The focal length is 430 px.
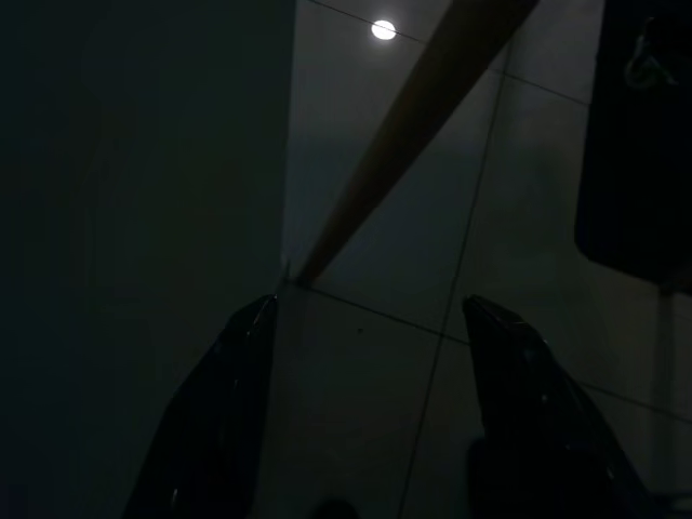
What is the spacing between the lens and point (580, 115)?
35.17 inches

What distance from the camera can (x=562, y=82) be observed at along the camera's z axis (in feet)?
2.995

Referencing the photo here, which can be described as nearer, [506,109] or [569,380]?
[569,380]

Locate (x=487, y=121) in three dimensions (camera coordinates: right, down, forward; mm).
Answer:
(278, -275, 854)

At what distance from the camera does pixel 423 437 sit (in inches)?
25.27

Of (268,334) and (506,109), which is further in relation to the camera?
(506,109)

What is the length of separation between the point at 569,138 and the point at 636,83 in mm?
217

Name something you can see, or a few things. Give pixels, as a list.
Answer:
- table leg (411,141)

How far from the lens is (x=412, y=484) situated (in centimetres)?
61.7

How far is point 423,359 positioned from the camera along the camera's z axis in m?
0.681

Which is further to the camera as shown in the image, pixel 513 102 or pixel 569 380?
pixel 513 102

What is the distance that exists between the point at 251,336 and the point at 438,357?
25.02 inches

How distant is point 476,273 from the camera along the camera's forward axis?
2.447ft

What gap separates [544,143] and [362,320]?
525 mm

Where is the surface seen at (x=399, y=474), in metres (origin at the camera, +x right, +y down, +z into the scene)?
(0.076, 0.308, 0.620)

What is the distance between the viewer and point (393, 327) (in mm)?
689

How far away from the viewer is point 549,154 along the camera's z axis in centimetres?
85.3

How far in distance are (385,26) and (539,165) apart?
0.423 metres
